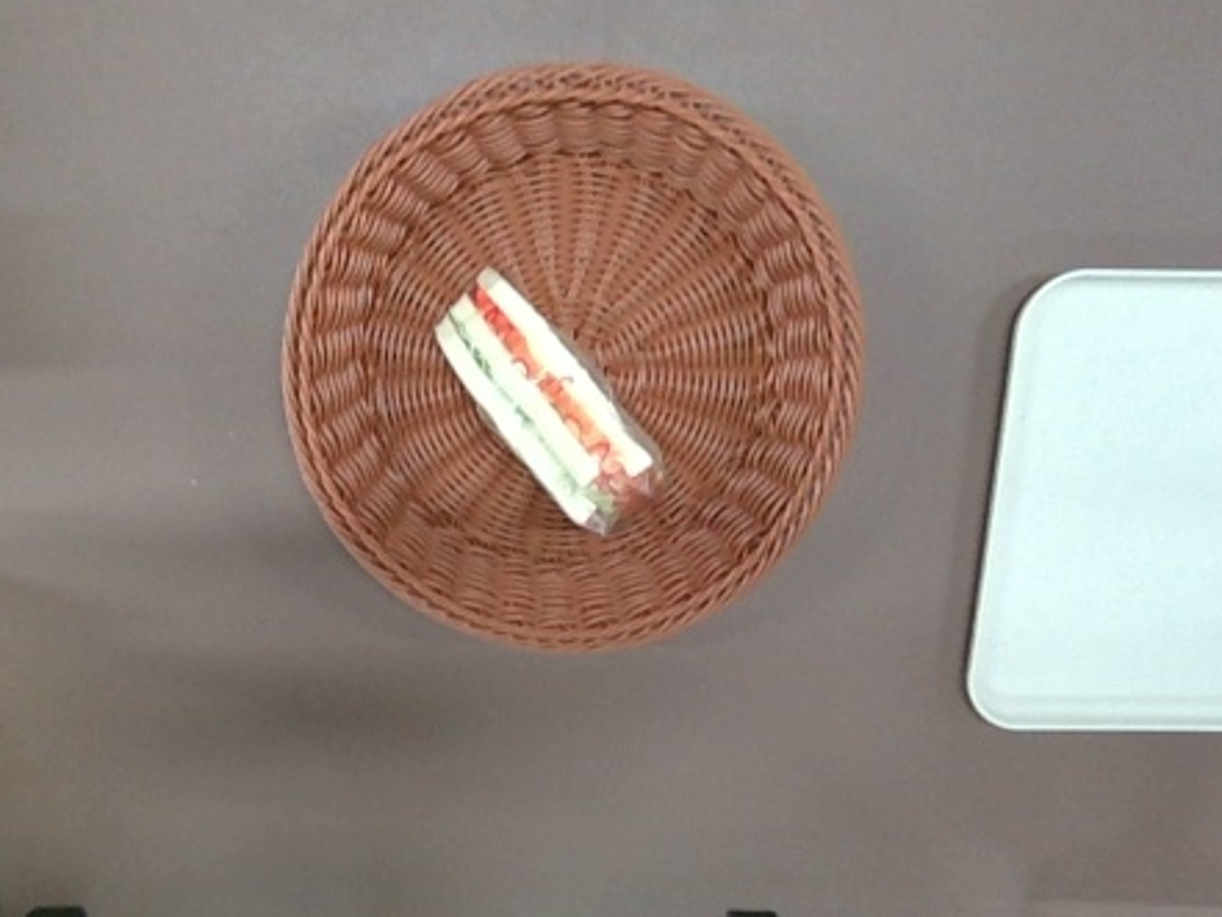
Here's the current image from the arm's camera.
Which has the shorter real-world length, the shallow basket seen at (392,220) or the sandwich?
the sandwich
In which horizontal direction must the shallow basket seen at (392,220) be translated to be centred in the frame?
right
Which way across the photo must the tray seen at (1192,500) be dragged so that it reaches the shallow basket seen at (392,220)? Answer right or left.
left
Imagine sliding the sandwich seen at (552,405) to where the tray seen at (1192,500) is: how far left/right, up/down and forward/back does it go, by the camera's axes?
371 mm right, 36 mm down, 101 mm forward
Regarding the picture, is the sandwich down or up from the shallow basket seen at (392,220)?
down
